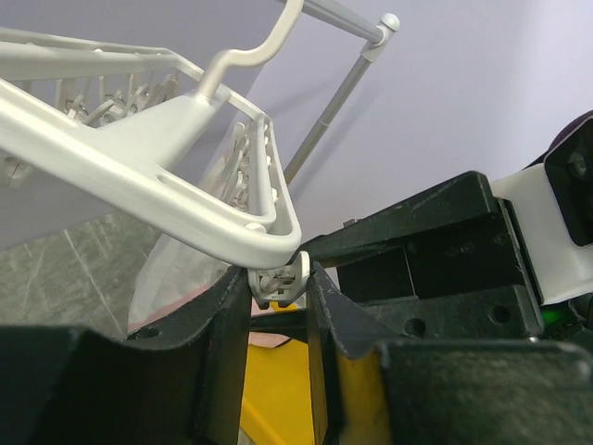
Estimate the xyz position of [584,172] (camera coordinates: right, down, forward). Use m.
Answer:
(0.112, -0.020, 0.139)

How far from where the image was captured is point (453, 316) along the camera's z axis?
151mm

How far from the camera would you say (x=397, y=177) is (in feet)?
2.47

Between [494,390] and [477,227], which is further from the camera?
[477,227]

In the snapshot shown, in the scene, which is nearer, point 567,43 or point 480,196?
point 480,196

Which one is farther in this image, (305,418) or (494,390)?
(305,418)

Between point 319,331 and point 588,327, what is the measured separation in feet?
0.81

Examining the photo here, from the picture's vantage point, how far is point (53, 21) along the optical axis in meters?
0.40

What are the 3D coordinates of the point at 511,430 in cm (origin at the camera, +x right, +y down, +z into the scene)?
(1.7, 1.7, 2.9)

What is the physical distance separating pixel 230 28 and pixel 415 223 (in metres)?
0.60

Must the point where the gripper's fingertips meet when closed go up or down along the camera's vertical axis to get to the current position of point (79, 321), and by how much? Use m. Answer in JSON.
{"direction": "down", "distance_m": 0.128}

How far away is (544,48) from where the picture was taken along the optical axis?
590 millimetres

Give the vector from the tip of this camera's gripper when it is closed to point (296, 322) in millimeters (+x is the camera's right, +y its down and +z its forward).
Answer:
(6, 25, 10)

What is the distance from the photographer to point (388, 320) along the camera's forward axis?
6.20 inches

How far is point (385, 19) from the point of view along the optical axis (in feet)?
1.61

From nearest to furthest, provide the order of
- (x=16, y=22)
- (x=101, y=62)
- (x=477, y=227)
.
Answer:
(x=477, y=227) < (x=101, y=62) < (x=16, y=22)

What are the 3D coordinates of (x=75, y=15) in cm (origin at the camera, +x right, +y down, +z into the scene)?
(-25.1, -23.9, 41.0)

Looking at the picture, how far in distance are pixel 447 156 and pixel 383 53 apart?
0.23 meters

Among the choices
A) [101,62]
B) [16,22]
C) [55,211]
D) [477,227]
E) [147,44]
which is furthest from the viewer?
[55,211]

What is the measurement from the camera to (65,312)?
54.0cm

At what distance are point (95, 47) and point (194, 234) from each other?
17.0 centimetres

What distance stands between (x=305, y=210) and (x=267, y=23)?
0.40 m

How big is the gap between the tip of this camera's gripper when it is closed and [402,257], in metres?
0.07

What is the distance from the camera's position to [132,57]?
0.24 meters

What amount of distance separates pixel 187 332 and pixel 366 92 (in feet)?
2.40

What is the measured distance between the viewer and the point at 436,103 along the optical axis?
68.0 centimetres

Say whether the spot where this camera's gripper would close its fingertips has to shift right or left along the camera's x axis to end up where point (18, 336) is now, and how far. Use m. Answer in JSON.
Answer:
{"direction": "left", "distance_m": 0.020}
